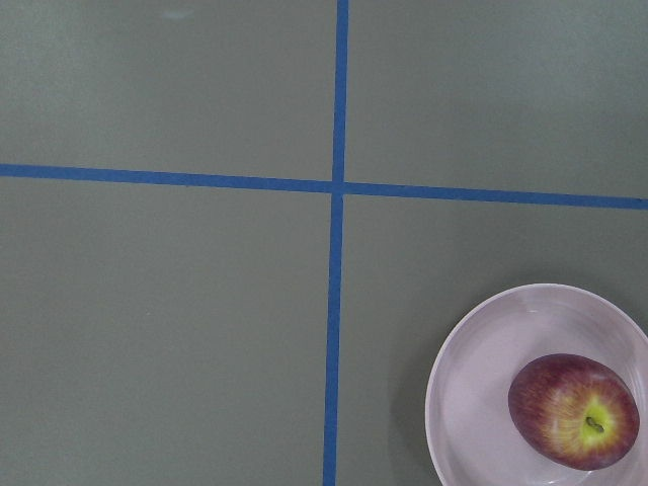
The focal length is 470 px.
As the crow flies, the surface at (348, 33) to the surface at (486, 384) is 316 mm.
The distance from the camera to the surface at (381, 257) is 389 mm.
The camera sees the surface at (348, 33) at a depth of 407 mm.
Looking through the camera, the surface at (355, 439) is about 371 mm away.
Measured from the camera, the surface at (67, 29) is 387 mm away.
Seen from the camera, the surface at (191, 302) lies at a depth of 372 mm.
The camera sees the surface at (486, 384) at a depth of 379 mm.
